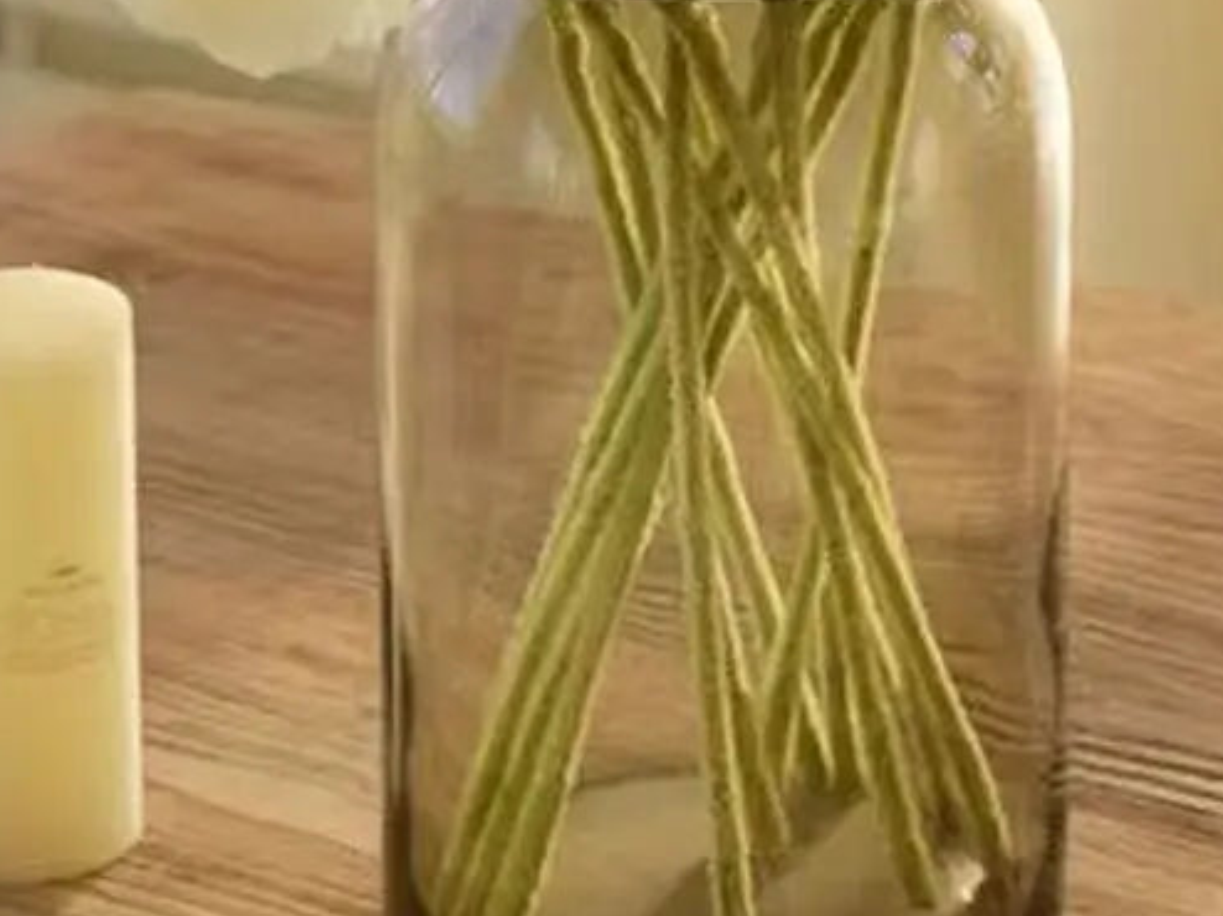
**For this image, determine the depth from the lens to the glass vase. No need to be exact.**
6 ft

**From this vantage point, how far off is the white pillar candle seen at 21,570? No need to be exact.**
6 ft

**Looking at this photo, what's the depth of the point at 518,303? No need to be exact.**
6 ft

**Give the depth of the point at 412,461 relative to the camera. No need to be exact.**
6 ft

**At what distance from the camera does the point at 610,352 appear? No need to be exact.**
6 ft

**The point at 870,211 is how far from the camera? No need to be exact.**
6 ft

